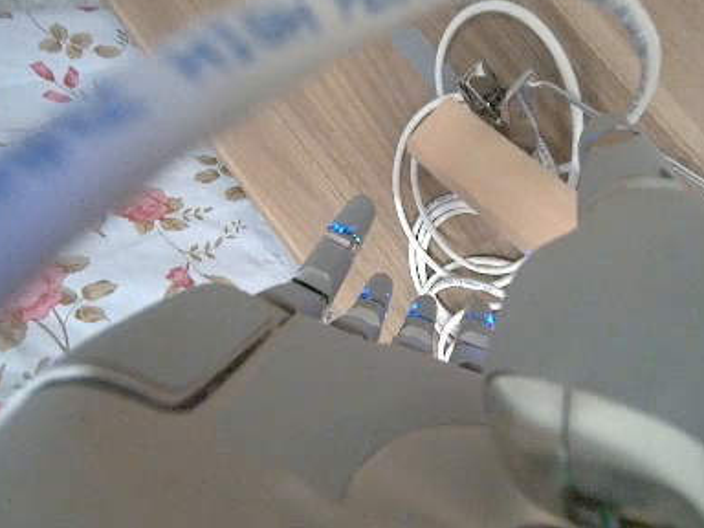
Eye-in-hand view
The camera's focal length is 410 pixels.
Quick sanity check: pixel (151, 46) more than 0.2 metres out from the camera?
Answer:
Yep.
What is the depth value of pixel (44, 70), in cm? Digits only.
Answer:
49.8
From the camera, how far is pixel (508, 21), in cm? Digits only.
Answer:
21.8
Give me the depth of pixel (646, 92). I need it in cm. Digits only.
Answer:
17.7
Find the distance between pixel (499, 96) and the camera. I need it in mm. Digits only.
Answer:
236
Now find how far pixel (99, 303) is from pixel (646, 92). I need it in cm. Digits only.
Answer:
43.1
